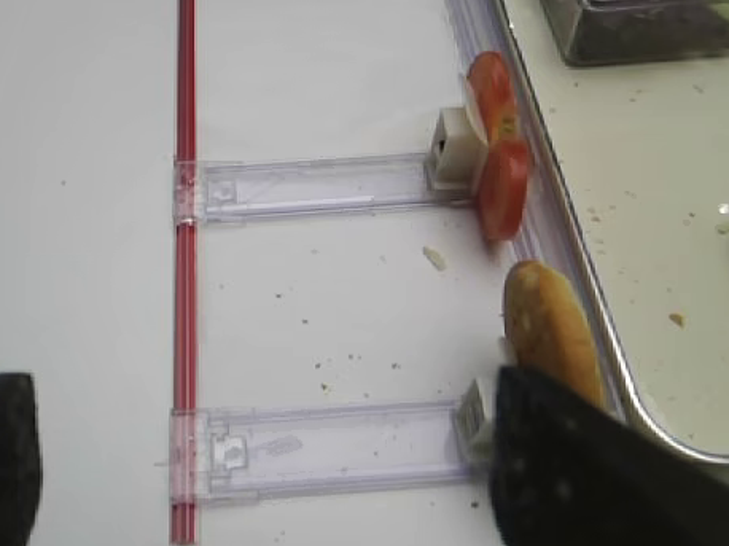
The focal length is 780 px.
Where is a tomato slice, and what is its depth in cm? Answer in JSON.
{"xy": [502, 196], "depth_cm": 34.5}
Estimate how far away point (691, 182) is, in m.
0.397
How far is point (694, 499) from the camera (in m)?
0.078
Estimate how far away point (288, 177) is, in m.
0.412
